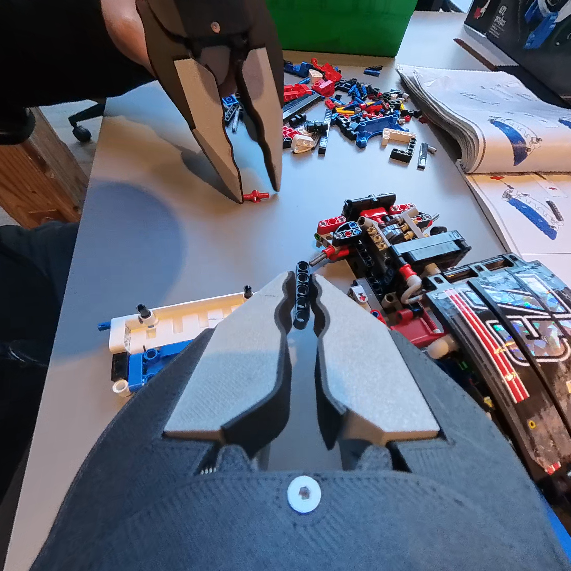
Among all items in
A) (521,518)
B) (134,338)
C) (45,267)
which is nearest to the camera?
(521,518)

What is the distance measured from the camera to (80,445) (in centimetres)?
15.2

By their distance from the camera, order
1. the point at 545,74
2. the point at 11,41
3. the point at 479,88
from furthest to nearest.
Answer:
1. the point at 545,74
2. the point at 479,88
3. the point at 11,41

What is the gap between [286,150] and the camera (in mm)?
316

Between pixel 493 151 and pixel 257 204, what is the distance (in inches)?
9.58

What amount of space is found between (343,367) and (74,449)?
0.530 ft

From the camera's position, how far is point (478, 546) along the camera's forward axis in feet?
0.128

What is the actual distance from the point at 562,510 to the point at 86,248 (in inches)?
12.49

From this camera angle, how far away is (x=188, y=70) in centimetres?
21.3

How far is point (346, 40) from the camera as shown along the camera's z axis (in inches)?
17.99

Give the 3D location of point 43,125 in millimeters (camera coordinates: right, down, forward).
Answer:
(-666, -437, 850)

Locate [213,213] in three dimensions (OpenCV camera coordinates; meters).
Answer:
(-0.062, -0.062, 0.257)

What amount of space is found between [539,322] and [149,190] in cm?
30.3

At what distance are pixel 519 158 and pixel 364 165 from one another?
15.8 cm

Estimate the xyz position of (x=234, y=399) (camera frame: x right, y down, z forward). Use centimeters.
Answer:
(-1.3, 3.0, 7.0)

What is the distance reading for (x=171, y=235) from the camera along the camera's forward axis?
0.790 ft

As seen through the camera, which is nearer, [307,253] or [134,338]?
[134,338]

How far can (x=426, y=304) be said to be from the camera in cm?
20.1

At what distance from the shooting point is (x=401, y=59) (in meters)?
0.476

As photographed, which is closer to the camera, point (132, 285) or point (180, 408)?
point (180, 408)

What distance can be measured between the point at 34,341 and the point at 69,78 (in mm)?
246

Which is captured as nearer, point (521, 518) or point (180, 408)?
point (521, 518)

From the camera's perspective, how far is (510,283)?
135mm
